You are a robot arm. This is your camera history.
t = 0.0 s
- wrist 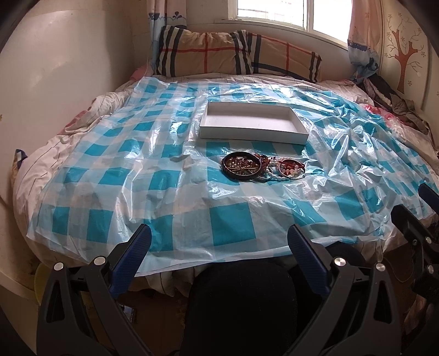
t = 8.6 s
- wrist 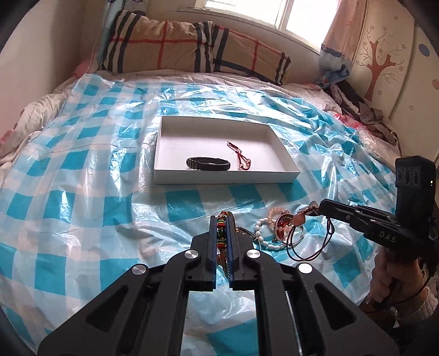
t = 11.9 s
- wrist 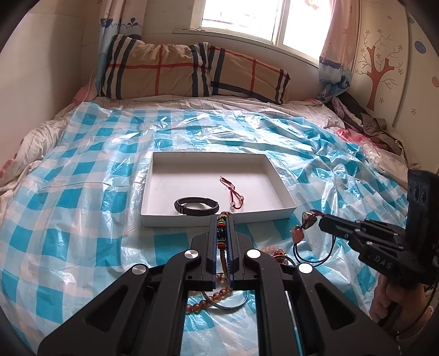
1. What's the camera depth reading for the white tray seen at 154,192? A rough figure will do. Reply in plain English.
It's 0.34 m away.
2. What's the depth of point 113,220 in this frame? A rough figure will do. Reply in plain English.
0.26 m, roughly.
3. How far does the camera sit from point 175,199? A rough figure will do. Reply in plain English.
About 0.33 m from the camera.
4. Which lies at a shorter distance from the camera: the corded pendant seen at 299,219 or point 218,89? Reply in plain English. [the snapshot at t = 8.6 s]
Closer: the corded pendant seen at 299,219
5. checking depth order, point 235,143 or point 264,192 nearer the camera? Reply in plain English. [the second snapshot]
Point 264,192 sits closer.
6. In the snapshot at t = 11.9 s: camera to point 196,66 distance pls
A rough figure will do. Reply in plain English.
Its depth is about 0.79 m.
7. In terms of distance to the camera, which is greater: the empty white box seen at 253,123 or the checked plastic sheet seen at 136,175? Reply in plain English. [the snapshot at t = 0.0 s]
The empty white box is farther.
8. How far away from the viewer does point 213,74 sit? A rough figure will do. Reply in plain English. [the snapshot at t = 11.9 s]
Roughly 0.87 m from the viewpoint.
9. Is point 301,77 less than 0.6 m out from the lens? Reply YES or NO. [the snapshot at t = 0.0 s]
NO
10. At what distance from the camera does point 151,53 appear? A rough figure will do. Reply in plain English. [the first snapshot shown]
0.85 m.
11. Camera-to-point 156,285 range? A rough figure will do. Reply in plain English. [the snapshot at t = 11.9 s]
Around 0.06 m.
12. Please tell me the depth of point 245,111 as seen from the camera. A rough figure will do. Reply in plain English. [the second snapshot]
It's about 0.58 m away.
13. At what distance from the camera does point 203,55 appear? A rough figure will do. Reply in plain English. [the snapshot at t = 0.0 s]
It's about 0.88 m away.
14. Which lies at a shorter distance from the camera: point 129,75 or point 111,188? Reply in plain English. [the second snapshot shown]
The closer one is point 111,188.
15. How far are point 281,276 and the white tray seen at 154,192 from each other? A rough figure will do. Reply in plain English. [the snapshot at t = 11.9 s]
I'd say 0.32 m.
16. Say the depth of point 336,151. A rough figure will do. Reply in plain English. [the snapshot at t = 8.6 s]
0.52 m, roughly.
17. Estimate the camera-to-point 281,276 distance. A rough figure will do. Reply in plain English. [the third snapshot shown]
Looks like 0.06 m.
